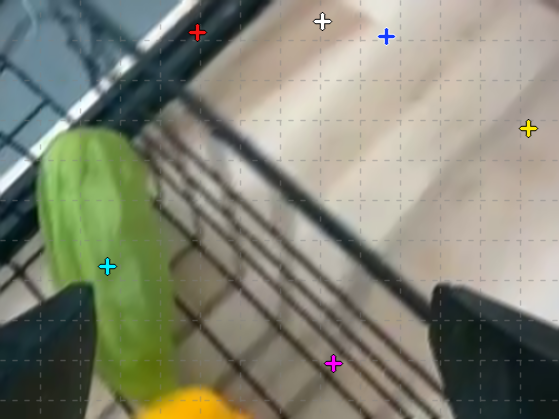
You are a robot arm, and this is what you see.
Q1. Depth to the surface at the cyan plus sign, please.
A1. Roughly 24.4 centimeters

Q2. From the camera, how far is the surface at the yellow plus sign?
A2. Roughly 28.4 centimeters

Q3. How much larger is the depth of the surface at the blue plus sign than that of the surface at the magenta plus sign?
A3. Roughly 4.2 centimeters

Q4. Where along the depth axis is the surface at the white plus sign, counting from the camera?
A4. Roughly 31.6 centimeters

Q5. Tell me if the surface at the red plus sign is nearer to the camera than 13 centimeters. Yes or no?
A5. No

